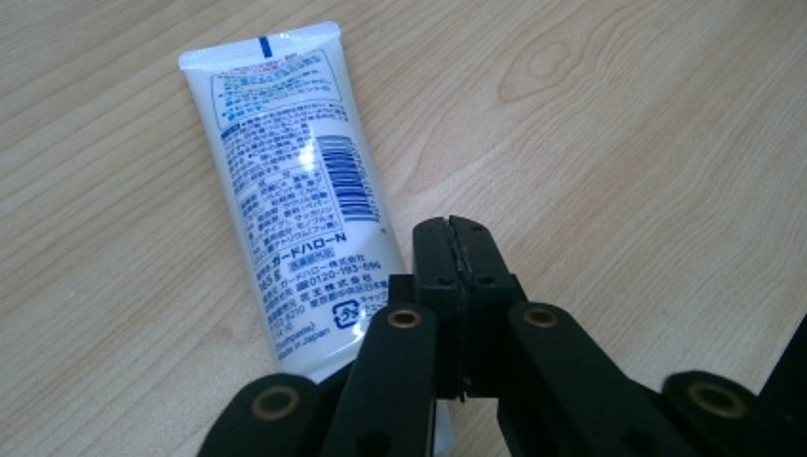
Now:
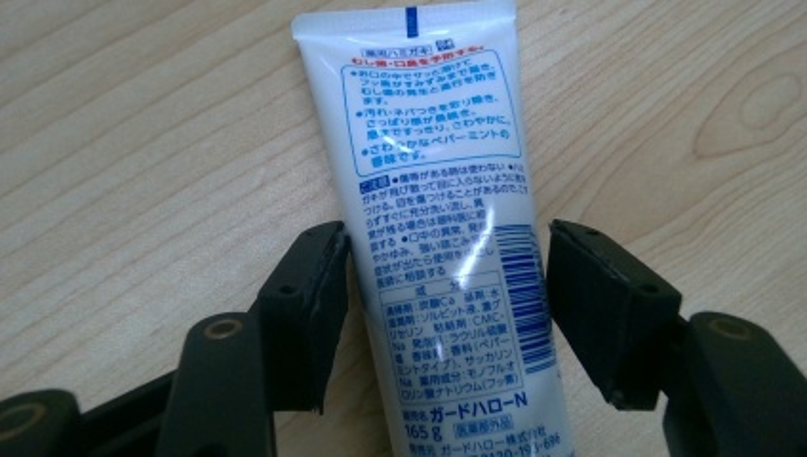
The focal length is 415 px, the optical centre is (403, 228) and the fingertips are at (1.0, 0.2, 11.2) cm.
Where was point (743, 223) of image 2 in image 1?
[553, 140]
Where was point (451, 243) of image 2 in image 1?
[283, 150]
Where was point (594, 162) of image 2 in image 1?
[423, 117]
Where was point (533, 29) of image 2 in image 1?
[361, 43]
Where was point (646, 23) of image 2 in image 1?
[443, 27]
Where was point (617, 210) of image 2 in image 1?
[448, 146]
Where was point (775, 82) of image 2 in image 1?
[548, 48]
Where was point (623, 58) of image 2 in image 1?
[430, 50]
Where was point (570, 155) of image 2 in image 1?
[403, 115]
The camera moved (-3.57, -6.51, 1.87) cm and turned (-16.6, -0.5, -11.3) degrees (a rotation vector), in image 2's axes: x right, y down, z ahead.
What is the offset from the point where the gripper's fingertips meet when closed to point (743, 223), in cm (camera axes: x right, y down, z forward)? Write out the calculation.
In image 1: (553, 140)
Lens distortion: small
Without the rotation = (553, 140) rotated by (16.6, 0.5, 11.3) degrees = (601, 39)
Parallax in y = 39 - 223 = -184 px
Pixels from centre = 39 - 228 = -189 px
Depth = (focal length · move down - pixels from centre · move ahead) / parallax = (415 · (-6.51) - (-189) · 1.87) / (-184) = (-2701.65 - (-353.43)) / (-184) = -2348.22 / (-184) = 12.8 cm
Right of the camera = (x - centre x) · depth / focal length = (743 - 403) · 12.8 / 415 = 10.5 cm
Down from the camera = (y - centre y) · depth / focal length = (223 - 228) · 12.8 / 415 = -0.2 cm
Offset = (right, down, depth) - fingertips = (10.5, -0.2, 12.8) - (1.0, 0.2, 11.2) = (9.5, -0.4, 1.6) cm
Between the fingers? no
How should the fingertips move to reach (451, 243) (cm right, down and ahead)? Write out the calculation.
In image 1: (283, 150)
Lens distortion: small
Without the rotation = (283, 150) rotated by (16.6, 0.5, 11.3) degrees = (306, -10)
Parallax in y = -10 - 243 = -253 px
Pixels from centre = -10 - 228 = -238 px
Depth = (focal length · move down - pixels from centre · move ahead) / parallax = (415 · (-6.51) - (-238) · 1.87) / (-253) = (-2701.65 - (-445.06)) / (-253) = -2256.59 / (-253) = 8.9 cm
Right of the camera = (x - centre x) · depth / focal length = (451 - 403) · 8.9 / 415 = 1.0 cm
Down from the camera = (y - centre y) · depth / focal length = (243 - 228) · 8.9 / 415 = 0.3 cm
Offset = (right, down, depth) - fingertips = (1.0, 0.3, 8.9) - (1.0, 0.2, 11.2) = (0.0, 0.1, -2.3) cm
Between the fingers? yes
